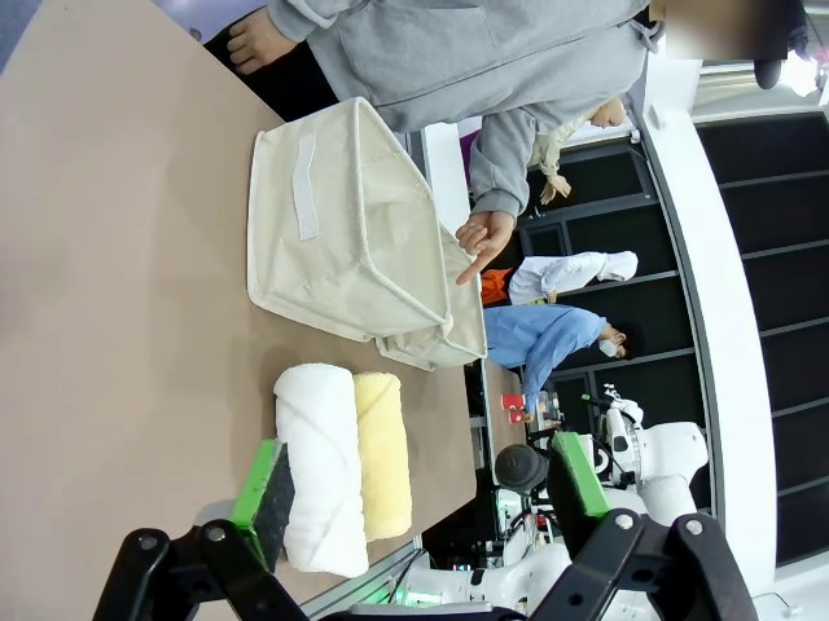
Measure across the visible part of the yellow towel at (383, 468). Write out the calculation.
Actual span ≈ 21.0 cm
Endpoints: (377, 372), (389, 538)
Apparent span = √((389 − 377)² + (538 − 372)²) = 166 px
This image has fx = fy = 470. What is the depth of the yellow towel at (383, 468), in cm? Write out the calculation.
Distance = focal length × actual span ÷ apparent span = 470 × 21.0 ÷ 166 = 59.5 cm
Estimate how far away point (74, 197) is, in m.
0.27
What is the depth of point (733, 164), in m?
3.46
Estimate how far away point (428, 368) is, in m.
0.94
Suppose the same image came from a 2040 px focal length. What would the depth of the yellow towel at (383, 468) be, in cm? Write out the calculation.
Distance = focal length × actual span ÷ apparent span = 2040 × 21.0 ÷ 166 = 258.1 cm
